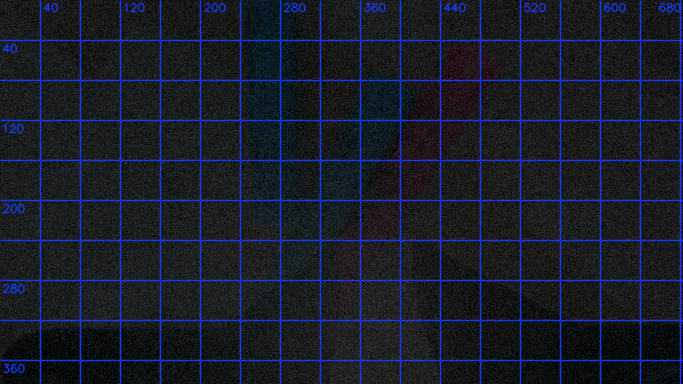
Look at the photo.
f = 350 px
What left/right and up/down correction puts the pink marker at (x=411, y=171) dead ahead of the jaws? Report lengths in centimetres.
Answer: right: 1.4, up: 1.9
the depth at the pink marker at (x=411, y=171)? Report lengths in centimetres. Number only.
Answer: 12.6
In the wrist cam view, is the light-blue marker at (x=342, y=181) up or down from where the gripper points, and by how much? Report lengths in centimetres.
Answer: up: 1.5
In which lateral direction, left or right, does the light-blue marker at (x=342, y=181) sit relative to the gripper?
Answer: left
